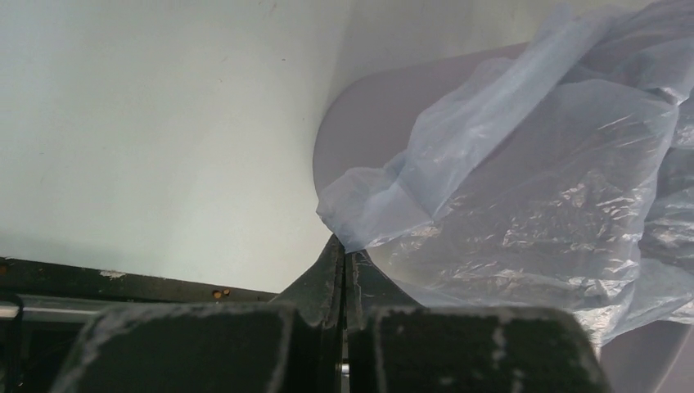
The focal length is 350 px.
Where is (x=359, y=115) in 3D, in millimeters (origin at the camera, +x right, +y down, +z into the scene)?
(11, -86, 369)

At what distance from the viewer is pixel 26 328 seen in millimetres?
248

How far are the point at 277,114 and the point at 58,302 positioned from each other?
0.23m

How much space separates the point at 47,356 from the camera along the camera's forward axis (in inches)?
9.71

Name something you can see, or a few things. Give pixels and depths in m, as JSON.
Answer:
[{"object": "bin", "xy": [369, 115], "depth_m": 0.375}]

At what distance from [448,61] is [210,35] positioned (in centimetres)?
27.6

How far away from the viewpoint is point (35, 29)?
0.22 meters

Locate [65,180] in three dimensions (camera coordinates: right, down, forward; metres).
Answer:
(-0.198, -0.012, 0.243)

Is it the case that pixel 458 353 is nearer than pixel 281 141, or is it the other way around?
pixel 458 353

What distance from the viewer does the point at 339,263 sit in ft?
0.36

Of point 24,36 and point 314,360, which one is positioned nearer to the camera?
point 314,360

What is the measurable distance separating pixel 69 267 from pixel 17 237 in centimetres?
3.7

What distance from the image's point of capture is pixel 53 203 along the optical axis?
9.52 inches

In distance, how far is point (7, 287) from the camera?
0.789 ft

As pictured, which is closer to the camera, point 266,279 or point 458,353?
point 458,353

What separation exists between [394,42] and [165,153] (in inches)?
9.90

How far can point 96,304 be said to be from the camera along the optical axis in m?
0.28

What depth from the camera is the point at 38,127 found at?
228 mm
